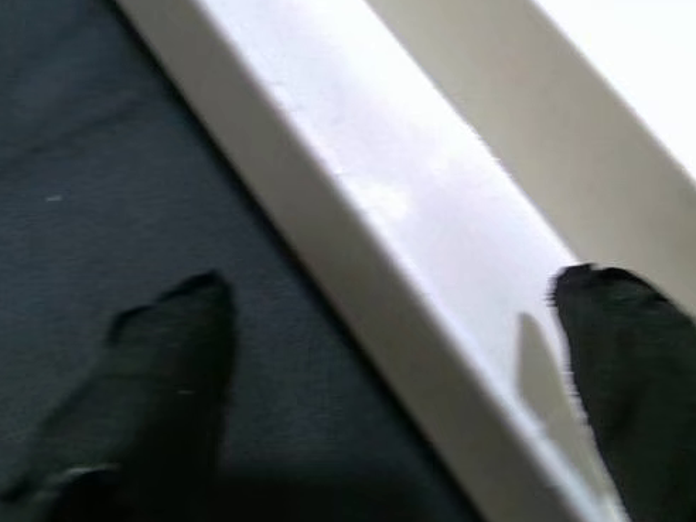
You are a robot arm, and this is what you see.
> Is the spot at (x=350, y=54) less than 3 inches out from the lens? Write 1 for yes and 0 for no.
0
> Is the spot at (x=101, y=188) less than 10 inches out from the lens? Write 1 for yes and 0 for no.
1
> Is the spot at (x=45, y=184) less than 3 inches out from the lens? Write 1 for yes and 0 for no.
0
